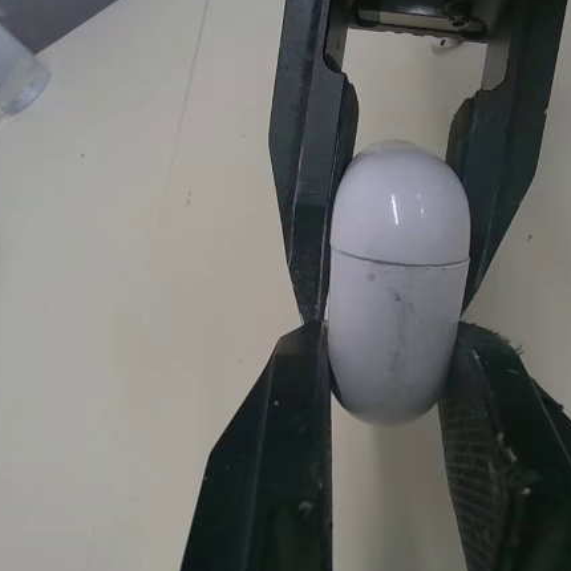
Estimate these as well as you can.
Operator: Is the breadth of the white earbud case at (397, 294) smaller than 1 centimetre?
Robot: Nope.
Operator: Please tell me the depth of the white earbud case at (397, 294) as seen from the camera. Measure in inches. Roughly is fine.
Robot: 3 inches.
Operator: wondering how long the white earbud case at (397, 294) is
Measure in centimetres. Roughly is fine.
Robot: 4 centimetres.
